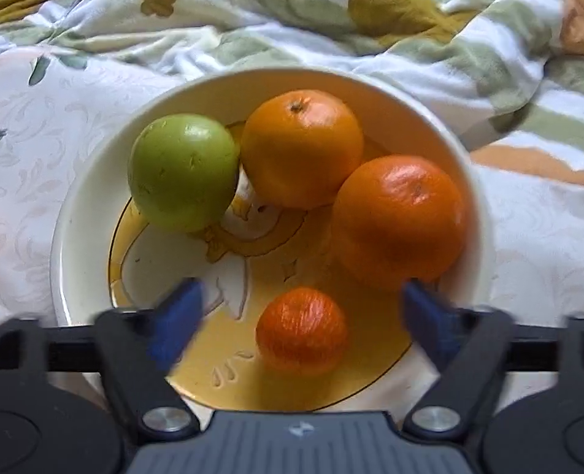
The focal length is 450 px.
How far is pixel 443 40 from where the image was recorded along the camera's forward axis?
483mm

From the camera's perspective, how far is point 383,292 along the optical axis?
20.2 centimetres

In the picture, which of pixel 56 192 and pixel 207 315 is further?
pixel 56 192

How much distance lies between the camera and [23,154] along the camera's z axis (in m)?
0.27

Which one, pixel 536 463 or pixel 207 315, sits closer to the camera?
pixel 536 463

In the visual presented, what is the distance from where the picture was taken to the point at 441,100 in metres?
0.43

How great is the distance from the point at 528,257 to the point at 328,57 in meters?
0.44

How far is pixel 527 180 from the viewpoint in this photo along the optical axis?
251 mm

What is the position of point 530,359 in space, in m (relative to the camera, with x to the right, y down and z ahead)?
(0.049, 0.027, 0.083)

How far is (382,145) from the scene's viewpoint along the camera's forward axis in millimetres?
233

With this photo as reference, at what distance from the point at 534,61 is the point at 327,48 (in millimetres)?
280

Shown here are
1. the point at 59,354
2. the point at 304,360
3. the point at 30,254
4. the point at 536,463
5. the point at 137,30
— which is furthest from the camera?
the point at 137,30

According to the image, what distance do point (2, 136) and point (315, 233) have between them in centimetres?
24.4

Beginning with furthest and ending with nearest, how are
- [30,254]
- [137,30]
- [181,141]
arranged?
[137,30], [30,254], [181,141]

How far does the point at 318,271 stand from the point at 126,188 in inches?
4.37

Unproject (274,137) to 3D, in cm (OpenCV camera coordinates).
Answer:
(-0.8, -4.4, 19.7)

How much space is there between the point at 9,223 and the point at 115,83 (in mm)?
128

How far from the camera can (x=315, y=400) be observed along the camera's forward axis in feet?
0.59

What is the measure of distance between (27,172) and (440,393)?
0.29 meters

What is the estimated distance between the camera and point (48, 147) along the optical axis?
27.3 cm

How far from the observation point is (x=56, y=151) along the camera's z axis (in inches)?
10.67

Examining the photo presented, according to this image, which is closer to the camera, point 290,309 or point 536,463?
point 536,463

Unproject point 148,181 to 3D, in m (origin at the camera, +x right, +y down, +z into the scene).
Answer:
(-0.064, -0.024, 0.197)
